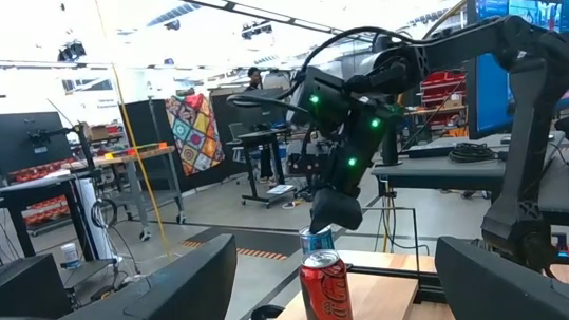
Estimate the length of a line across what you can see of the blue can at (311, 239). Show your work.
Physical size ≈ 5.0 cm
Opposite edges: (300, 241), (331, 236)
Size in pixels = sqrt((331 - 300)^2 + (241 - 236)^2) = 31 px
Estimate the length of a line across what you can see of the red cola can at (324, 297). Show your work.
Physical size ≈ 6.2 cm
Opposite edges: (304, 300), (349, 294)
Size in pixels = sqrt((349 - 304)^2 + (300 - 294)^2) = 45 px
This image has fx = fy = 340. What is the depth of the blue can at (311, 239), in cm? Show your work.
Distance from the camera = focal length * physical size / size in pixels = 340 * 5.0 / 31 = 54.8 cm
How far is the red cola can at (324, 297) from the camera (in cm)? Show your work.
Distance from the camera = focal length * physical size / size in pixels = 340 * 6.2 / 45 = 46.8 cm
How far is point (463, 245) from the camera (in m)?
0.095
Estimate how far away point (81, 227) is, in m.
3.088
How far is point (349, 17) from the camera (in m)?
5.434
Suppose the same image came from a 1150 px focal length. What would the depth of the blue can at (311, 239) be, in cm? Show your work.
Distance from the camera = focal length * physical size / size in pixels = 1150 * 5.0 / 31 = 185.5 cm
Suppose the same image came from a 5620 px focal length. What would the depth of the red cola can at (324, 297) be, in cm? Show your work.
Distance from the camera = focal length * physical size / size in pixels = 5620 * 6.2 / 45 = 774.3 cm
